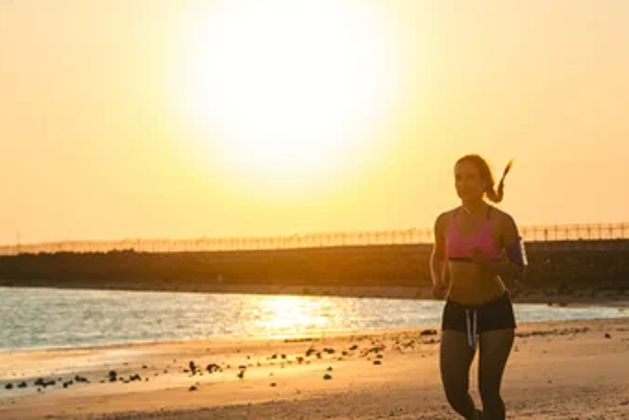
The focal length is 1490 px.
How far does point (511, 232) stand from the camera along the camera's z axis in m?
11.0

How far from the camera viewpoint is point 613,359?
78.3 feet

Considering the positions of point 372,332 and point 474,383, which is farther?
point 372,332

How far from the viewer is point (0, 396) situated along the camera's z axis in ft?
77.0

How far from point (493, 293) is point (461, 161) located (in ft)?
3.29

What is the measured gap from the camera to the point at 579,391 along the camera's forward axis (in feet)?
58.5

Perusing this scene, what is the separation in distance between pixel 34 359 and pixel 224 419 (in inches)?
845

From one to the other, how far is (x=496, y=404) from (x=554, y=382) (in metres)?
8.93

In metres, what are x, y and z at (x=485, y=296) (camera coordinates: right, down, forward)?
(1.27, 0.65, 10.98)

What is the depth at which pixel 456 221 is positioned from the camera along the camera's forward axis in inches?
437

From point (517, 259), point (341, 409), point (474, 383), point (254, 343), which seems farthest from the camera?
point (254, 343)

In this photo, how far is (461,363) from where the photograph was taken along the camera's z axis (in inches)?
435

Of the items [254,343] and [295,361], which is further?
[254,343]

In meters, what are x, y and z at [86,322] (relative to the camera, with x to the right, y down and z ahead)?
(-10.42, 5.16, 68.52)

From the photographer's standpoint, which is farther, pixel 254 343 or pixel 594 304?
pixel 594 304

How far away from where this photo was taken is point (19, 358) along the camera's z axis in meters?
38.7

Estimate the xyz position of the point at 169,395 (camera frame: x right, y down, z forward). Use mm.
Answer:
(-2124, 2711, 21884)

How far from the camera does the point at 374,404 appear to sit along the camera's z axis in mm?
17607

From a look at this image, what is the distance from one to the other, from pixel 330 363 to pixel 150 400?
26.0 feet

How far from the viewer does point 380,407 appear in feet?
55.8

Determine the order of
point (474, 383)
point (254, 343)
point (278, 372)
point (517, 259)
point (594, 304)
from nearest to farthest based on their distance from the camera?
point (517, 259) < point (474, 383) < point (278, 372) < point (254, 343) < point (594, 304)

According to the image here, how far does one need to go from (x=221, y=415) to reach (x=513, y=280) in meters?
7.02

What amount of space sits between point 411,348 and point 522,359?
7.36 meters
